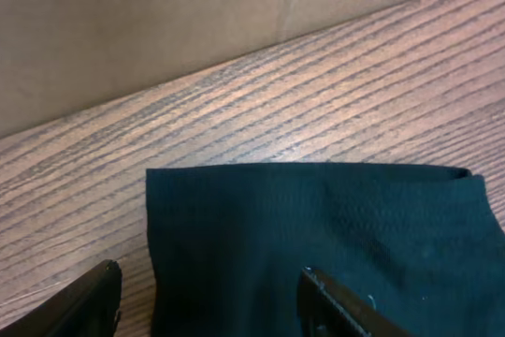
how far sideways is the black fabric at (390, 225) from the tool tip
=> About 3.2 in to the right.
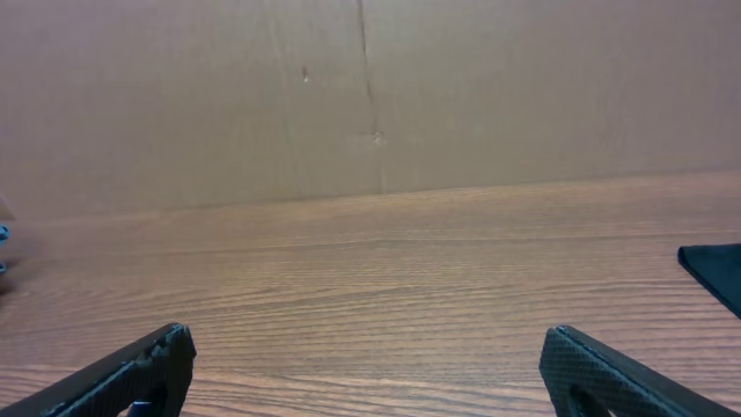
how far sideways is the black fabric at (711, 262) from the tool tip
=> About 13.2 in to the right.
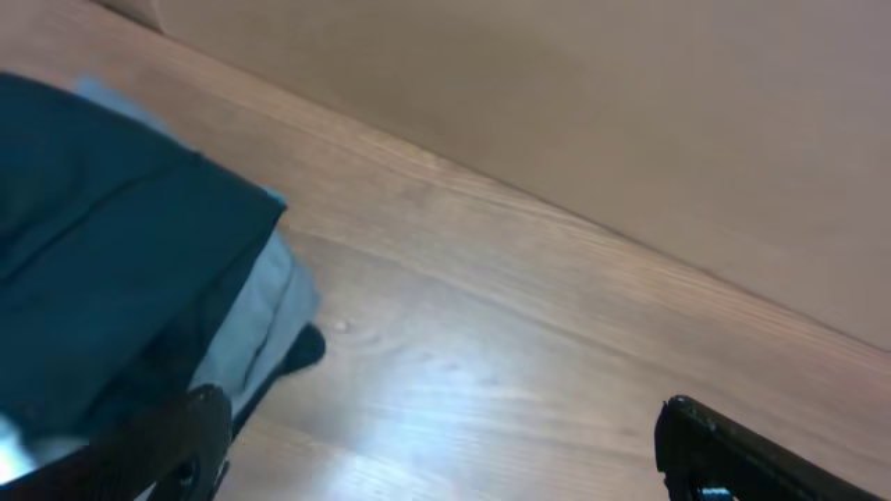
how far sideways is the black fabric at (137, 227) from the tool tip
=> About 9.3 in to the left.
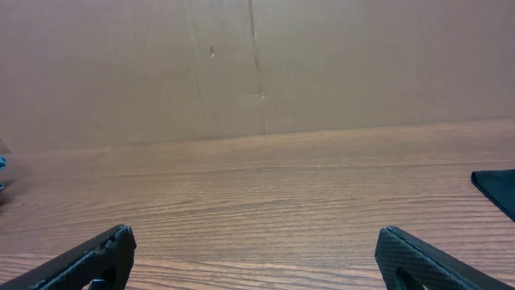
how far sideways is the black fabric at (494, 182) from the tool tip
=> About 13.1 in to the right.
